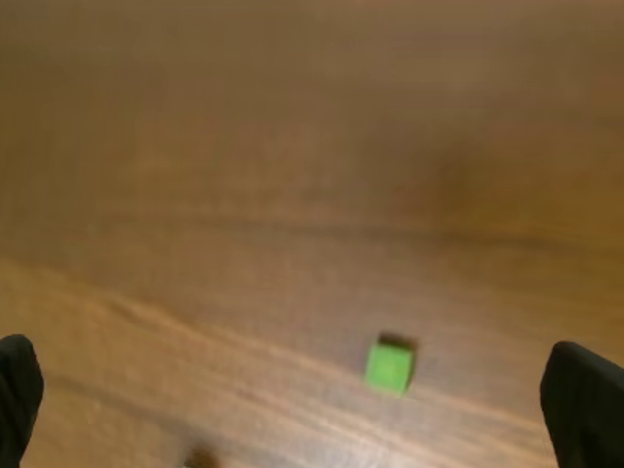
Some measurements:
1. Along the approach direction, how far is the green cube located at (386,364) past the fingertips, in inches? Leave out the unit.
7
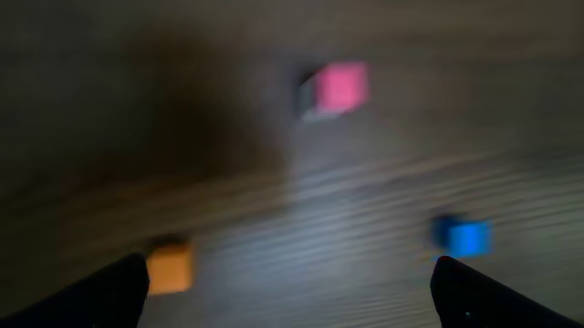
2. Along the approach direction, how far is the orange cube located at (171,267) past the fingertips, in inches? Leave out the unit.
3
